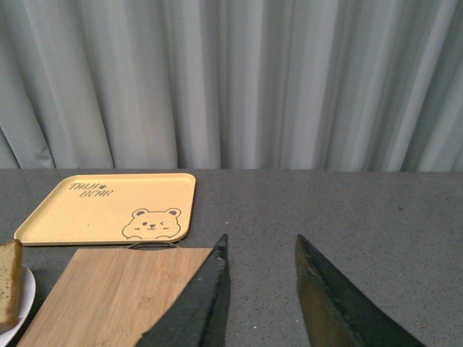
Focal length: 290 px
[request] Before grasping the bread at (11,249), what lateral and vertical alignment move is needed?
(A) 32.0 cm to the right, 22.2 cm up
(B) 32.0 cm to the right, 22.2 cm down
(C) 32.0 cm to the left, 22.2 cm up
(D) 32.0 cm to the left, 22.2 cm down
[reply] D
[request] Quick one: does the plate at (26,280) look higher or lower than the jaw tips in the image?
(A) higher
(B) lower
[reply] B
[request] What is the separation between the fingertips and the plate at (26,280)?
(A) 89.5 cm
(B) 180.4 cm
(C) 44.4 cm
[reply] C
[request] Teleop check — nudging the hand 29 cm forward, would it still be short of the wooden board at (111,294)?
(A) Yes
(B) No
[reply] B
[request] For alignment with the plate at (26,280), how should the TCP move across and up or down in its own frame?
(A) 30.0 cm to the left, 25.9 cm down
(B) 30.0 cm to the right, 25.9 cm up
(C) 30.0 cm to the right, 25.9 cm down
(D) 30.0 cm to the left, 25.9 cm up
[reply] A
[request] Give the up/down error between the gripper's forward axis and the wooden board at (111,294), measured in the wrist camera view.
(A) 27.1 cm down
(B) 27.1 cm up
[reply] A
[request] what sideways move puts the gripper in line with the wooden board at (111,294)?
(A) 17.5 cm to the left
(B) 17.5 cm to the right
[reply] A
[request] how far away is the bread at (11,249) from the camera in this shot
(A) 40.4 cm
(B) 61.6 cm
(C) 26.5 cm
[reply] A
